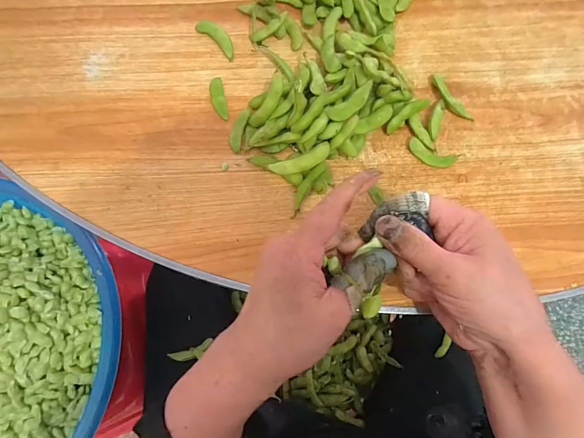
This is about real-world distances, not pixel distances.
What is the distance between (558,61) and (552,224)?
18.2cm

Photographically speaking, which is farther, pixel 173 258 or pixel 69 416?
pixel 69 416

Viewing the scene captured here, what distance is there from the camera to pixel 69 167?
0.971 feet

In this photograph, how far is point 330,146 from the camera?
29.6 centimetres

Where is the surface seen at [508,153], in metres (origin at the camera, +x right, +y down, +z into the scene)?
(0.204, -0.062, 0.323)

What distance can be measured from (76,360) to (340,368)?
0.326 m

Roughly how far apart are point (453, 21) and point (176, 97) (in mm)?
299

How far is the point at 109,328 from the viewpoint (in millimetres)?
377

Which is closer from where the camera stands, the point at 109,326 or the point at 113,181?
the point at 113,181

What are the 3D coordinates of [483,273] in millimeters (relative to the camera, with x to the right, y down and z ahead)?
(113, 32, 203)

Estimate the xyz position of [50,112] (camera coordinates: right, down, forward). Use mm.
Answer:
(-223, -98, 311)

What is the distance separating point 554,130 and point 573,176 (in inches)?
1.89

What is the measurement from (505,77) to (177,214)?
347 mm

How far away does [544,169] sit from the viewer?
12.61 inches

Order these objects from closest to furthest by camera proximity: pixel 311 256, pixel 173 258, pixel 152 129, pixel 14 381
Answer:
pixel 311 256
pixel 173 258
pixel 152 129
pixel 14 381

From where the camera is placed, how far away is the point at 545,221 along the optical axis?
1.002 feet

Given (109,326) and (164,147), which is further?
(109,326)

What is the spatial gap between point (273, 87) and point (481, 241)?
8.09 inches

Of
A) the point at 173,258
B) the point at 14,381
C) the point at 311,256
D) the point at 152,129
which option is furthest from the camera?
the point at 14,381

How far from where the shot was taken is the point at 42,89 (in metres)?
0.317

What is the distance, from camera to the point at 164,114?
0.318 metres

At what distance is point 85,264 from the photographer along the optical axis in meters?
0.403

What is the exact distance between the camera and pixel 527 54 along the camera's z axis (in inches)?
13.99
